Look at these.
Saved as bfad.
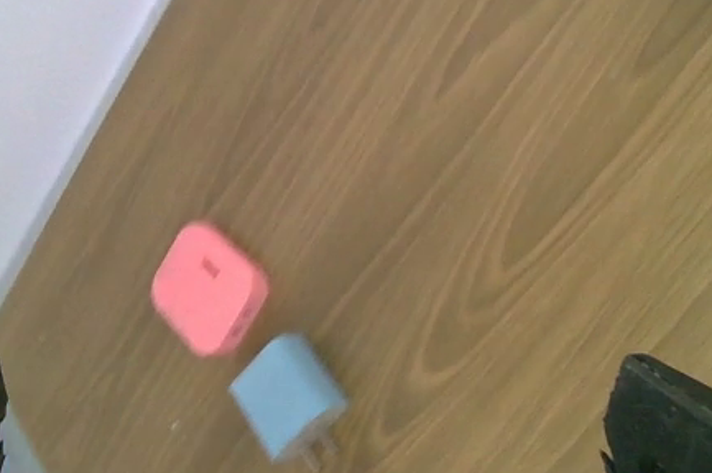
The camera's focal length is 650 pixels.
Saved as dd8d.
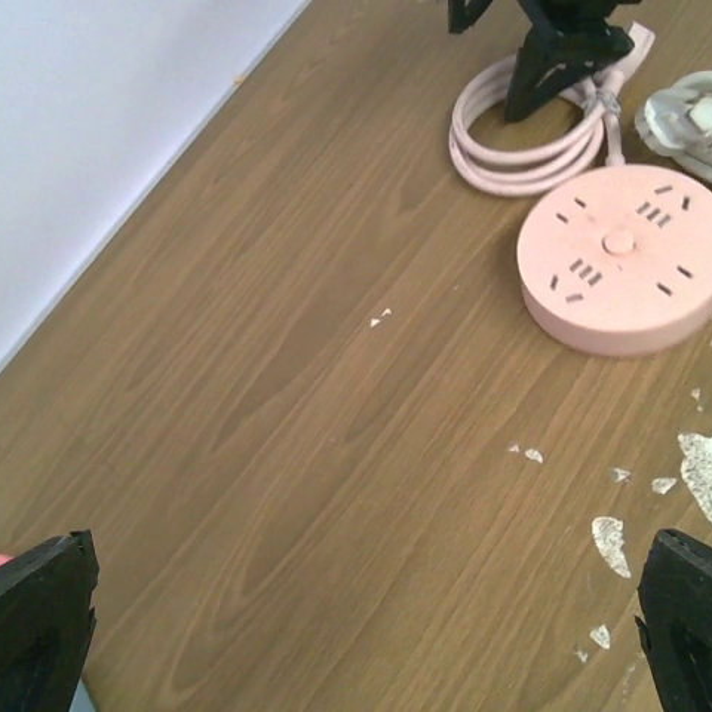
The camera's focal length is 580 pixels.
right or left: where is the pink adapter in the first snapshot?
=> left
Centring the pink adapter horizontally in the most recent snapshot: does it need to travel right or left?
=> left
